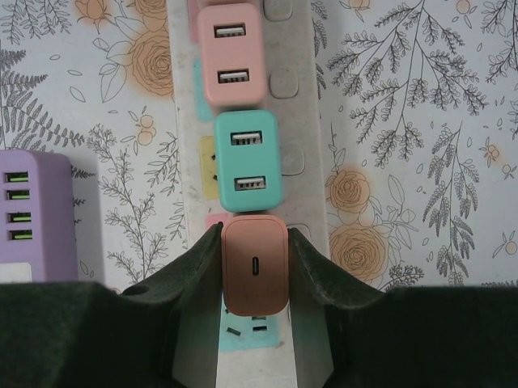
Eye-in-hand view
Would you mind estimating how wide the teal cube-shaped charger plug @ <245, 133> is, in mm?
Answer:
25 mm.
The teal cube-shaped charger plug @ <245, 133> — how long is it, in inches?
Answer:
1.6 in.
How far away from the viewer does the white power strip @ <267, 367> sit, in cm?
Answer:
17.6 cm.
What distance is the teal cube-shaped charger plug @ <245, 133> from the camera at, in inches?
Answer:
5.0 in.
